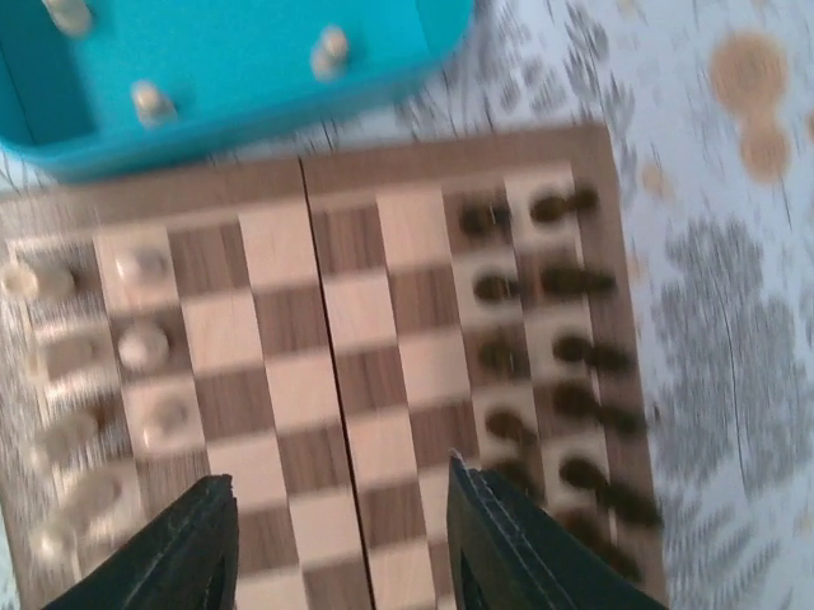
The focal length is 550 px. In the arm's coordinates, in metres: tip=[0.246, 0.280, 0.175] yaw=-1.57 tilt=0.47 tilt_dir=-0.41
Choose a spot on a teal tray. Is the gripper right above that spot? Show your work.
Teal tray: pixel (219, 51)
Spot straight below the gripper: (295, 385)
Offset right in the image ≈ -0.031 m
Offset up in the image ≈ 0.149 m
Image right, in the arm's axes = (cos(yaw), sin(yaw)) = (cos(-1.57), sin(-1.57)) = (0.001, -1.000)
Image up, in the arm's axes = (-sin(yaw), cos(yaw)) = (1.000, 0.001)
Move = offset right * image right + offset up * image up = -0.031 * (0.001, -1.000) + 0.149 * (1.000, 0.001) = (0.149, 0.031) m
Goal = tip + move = (0.246, 0.280) + (0.149, 0.031) = (0.395, 0.311) m
Length of the move = sqrt(0.149^2 + 0.031^2) = 0.152 m
Lined up (within 0.02 m)? 0.152 >= 0.02, so no
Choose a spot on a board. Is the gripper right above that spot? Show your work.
Board: pixel (319, 314)
Spot straight below the gripper: (295, 385)
Offset right in the image ≈ 0.011 m
Offset up in the image ≈ 0.030 m
Image right, in the arm's axes = (cos(yaw), sin(yaw)) = (cos(-1.57), sin(-1.57)) = (0.001, -1.000)
Image up, in the arm's axes = (-sin(yaw), cos(yaw)) = (1.000, 0.001)
Move = offset right * image right + offset up * image up = 0.011 * (0.001, -1.000) + 0.030 * (1.000, 0.001) = (0.030, -0.011) m
Goal = tip + move = (0.246, 0.280) + (0.030, -0.011) = (0.276, 0.269) m
Length of the move = sqrt(0.030^2 + (-0.011)^2) = 0.032 m
Lined up (within 0.02 m)? 0.032 >= 0.02, so no
